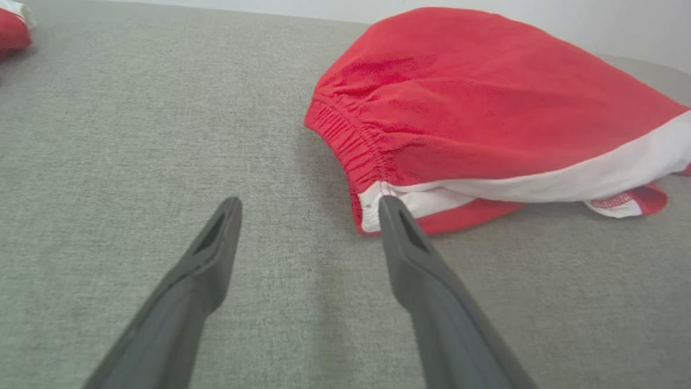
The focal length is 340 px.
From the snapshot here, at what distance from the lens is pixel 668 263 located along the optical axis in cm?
21.3

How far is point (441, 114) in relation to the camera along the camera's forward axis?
180mm

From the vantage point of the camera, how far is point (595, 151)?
0.671ft

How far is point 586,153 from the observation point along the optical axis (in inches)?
7.92

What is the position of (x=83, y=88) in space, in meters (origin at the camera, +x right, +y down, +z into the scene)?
(-0.178, -0.073, 0.211)

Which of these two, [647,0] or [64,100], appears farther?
[647,0]

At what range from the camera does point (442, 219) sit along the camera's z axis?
179mm

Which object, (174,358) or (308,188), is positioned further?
(308,188)

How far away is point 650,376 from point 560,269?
0.197 feet

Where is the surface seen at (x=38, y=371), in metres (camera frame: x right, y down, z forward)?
(-0.115, 0.067, 0.111)

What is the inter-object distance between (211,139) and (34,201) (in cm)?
9.6

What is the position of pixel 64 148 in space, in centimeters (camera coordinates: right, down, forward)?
(-15.7, -2.6, 17.2)

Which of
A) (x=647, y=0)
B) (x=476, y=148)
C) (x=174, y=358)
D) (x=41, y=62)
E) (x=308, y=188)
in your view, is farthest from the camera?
(x=647, y=0)

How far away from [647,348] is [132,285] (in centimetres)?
24.7

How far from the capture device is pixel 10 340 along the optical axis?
11.3 centimetres

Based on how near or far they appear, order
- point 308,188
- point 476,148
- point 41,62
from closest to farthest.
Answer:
point 476,148 → point 308,188 → point 41,62

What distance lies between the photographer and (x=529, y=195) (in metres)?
0.184

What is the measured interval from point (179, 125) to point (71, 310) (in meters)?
0.120

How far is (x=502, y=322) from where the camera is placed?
168 mm

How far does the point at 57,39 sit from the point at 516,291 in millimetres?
382

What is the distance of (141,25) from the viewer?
0.299 meters

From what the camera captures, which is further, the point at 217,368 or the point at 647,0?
the point at 647,0

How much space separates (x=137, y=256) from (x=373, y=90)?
14.3 cm
